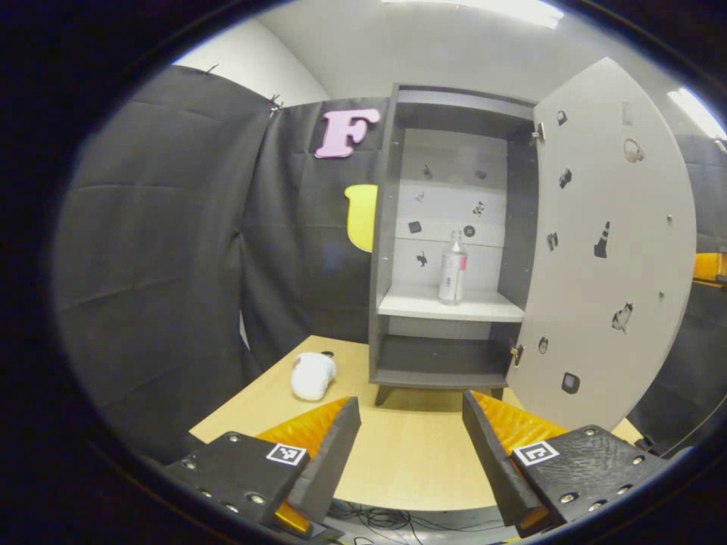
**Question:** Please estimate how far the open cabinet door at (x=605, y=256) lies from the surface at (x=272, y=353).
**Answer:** 136.2 centimetres

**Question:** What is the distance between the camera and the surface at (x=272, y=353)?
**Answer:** 115.8 centimetres

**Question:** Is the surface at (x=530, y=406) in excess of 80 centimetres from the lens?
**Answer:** no

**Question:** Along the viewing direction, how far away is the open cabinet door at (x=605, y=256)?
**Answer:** 21.6 centimetres

